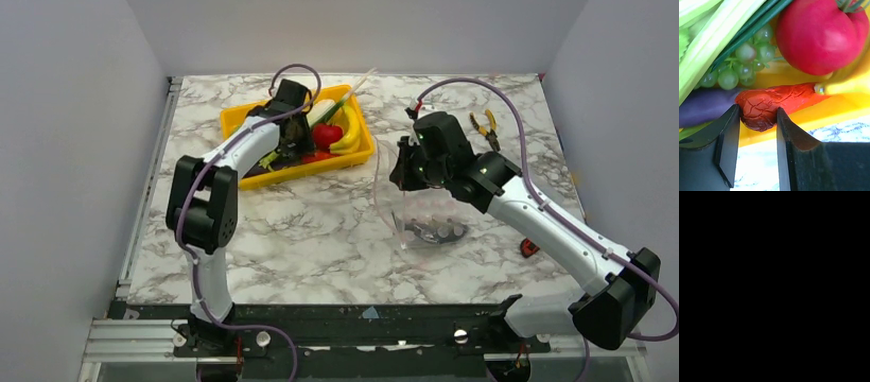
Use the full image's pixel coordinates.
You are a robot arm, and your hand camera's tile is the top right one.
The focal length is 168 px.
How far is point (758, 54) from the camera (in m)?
0.150
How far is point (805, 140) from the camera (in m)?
0.076
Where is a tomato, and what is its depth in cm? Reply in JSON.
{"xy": [819, 29], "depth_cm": 11.9}
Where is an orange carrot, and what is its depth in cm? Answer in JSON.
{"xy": [789, 96], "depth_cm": 15.4}
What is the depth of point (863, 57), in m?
0.153
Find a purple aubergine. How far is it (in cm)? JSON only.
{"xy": [691, 110], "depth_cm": 15.3}
